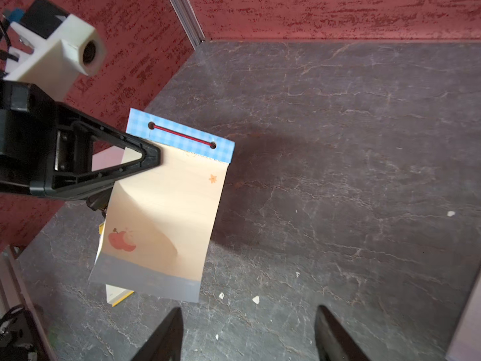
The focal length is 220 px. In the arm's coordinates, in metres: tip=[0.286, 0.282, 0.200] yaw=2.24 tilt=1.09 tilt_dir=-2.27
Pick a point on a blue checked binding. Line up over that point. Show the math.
Blue checked binding: pixel (137, 128)
Where the gripper would land: (307, 341)
Gap right in the image ≈ -0.092 m
Gap up in the image ≈ 0.133 m
Image right, in the arm's axes = (cos(yaw), sin(yaw)) = (cos(2.24), sin(2.24)) = (-0.620, 0.784)
Image up, in the arm's axes = (-sin(yaw), cos(yaw)) = (-0.784, -0.620)
Move = gap right × image right + gap up × image up = -0.092 × (-0.620, 0.784) + 0.133 × (-0.784, -0.620) = (-0.047, -0.155) m
New position = tip + move = (0.286, 0.282) + (-0.047, -0.155) = (0.239, 0.127) m
Distance to move = √((-0.047)² + (-0.155)²) = 0.162 m
Already lined up (within 0.02 m)? 0.162 ≥ 0.02, so no
